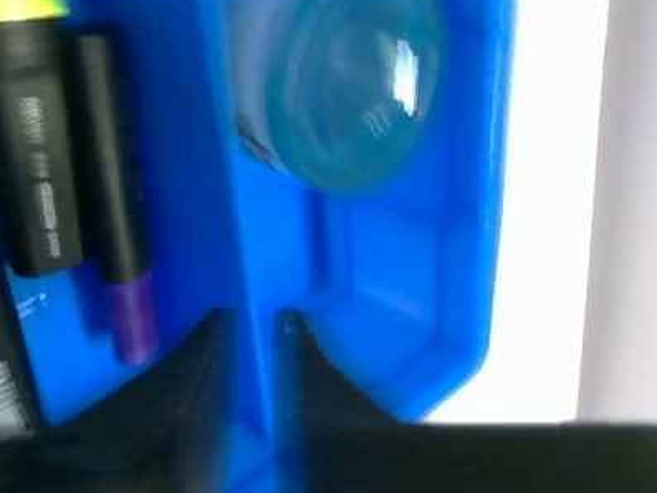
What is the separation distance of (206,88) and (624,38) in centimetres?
37.4

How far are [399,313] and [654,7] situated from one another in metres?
0.290

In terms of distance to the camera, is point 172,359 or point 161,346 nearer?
point 172,359

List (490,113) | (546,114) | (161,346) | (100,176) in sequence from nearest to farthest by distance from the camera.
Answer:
(100,176) < (490,113) < (161,346) < (546,114)

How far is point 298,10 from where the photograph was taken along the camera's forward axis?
15.6cm

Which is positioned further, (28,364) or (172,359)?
(28,364)

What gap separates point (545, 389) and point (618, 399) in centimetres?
10.2

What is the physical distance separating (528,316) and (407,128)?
32.9 cm

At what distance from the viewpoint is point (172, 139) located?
179 millimetres

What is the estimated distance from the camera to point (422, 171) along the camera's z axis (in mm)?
229

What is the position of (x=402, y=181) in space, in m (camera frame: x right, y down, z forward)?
(0.026, -0.024, 0.237)

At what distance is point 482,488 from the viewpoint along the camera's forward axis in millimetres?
33

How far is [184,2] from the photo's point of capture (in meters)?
0.152

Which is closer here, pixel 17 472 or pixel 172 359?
pixel 17 472

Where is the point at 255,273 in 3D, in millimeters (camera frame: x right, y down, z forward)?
(-30, 11, 265)

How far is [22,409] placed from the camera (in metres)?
0.191

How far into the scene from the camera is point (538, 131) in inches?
15.84

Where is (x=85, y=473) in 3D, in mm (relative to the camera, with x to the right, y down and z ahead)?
(-16, 15, 42)

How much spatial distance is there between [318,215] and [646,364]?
0.411 metres

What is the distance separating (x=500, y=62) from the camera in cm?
19.6

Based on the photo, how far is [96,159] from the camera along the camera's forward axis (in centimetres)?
17.9

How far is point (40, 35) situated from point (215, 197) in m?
0.060

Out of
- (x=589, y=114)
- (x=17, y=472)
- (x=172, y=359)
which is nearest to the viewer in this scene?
(x=17, y=472)
